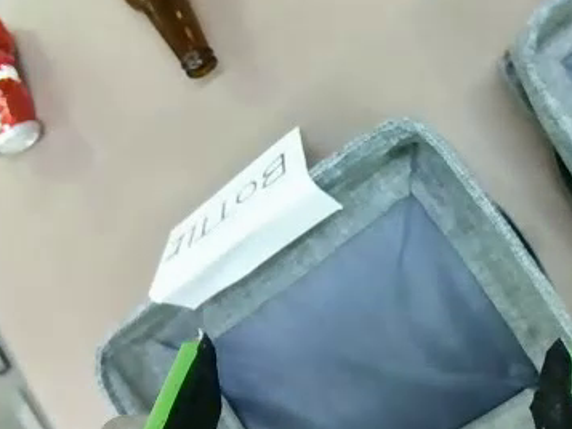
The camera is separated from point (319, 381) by 40 cm.
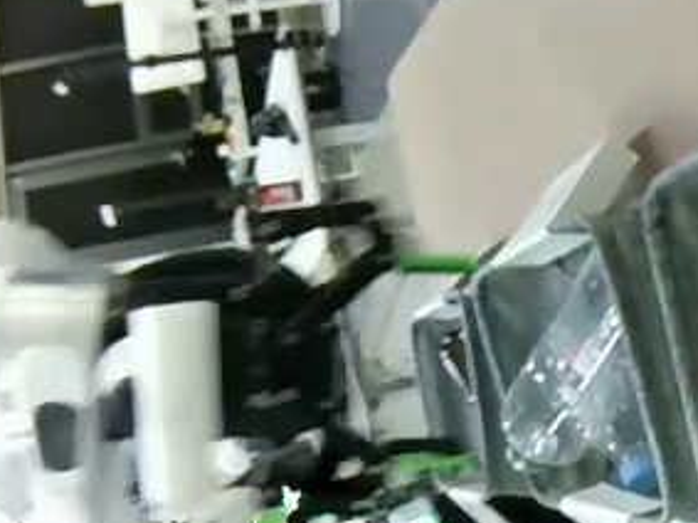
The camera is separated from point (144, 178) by 601 cm.
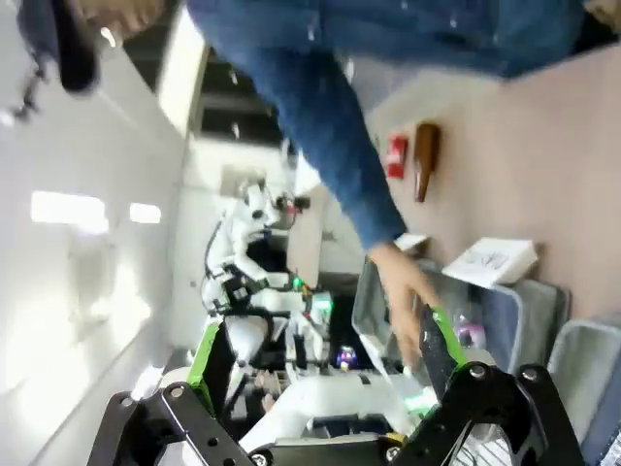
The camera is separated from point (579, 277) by 36 cm.
